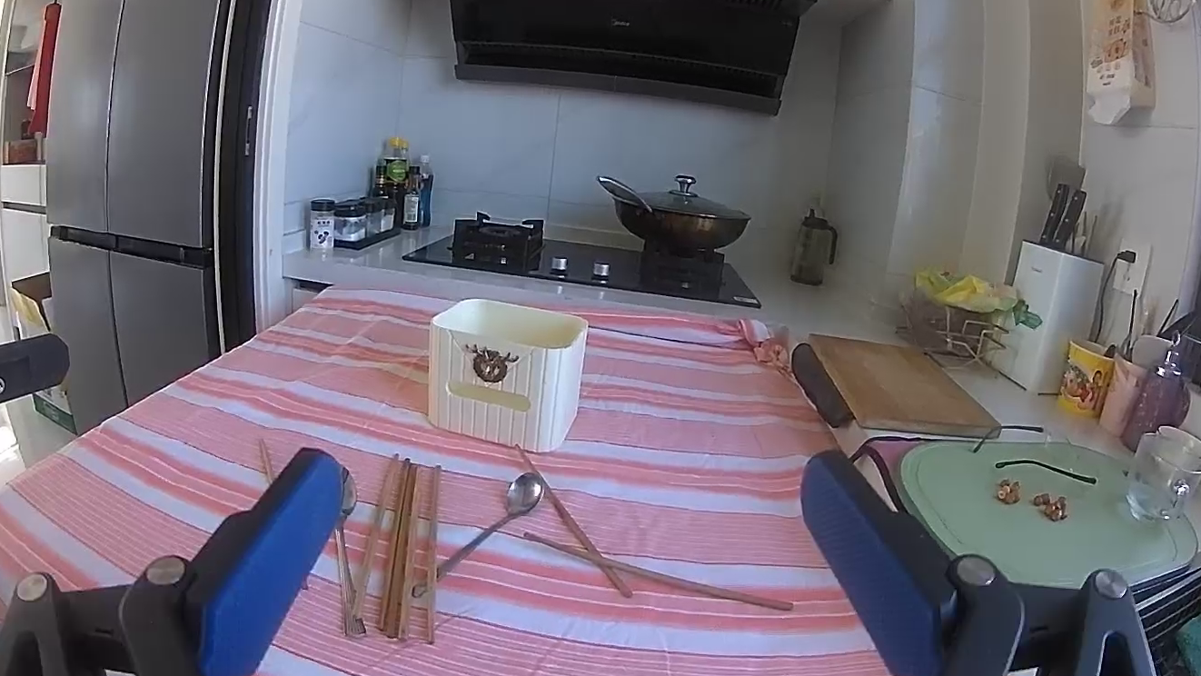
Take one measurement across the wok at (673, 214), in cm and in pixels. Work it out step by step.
Physical size ≈ 29.3 cm
Edge pixels: (618, 215), (746, 213)
Size in pixels = sqrt((746 - 618)^2 + (215 - 213)^2) = 128 px
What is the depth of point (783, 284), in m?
1.315
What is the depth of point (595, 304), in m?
0.995
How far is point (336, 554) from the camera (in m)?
0.384
